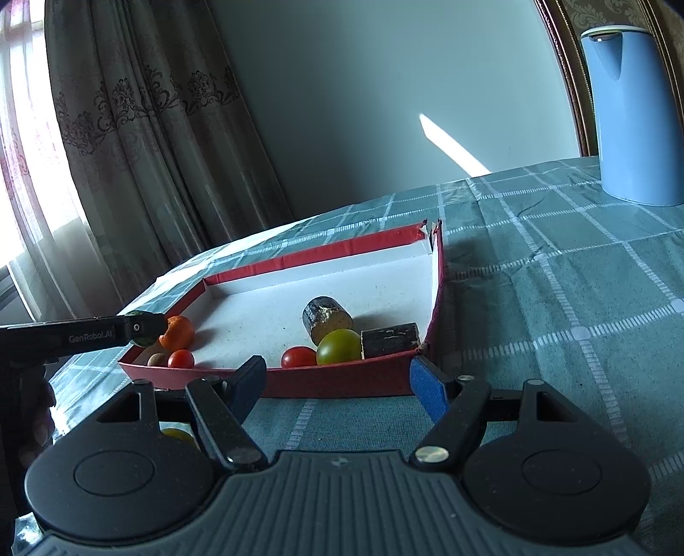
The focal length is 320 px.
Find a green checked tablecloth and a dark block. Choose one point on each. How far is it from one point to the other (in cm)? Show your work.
Green checked tablecloth: at (556, 299), depth ≈ 19.5 cm
Dark block: at (390, 338), depth ≈ 18.2 cm
Offset across the image ≈ 13.1 cm
Depth offset = 19.5 - 18.2 = 1.3 cm
Straight-line distance = √(offset across the image² + depth offset²) = √(13.1² + 1.3²) = 13.2 cm
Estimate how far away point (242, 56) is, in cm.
112.8
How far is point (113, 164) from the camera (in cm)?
83.0
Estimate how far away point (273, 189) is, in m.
1.40
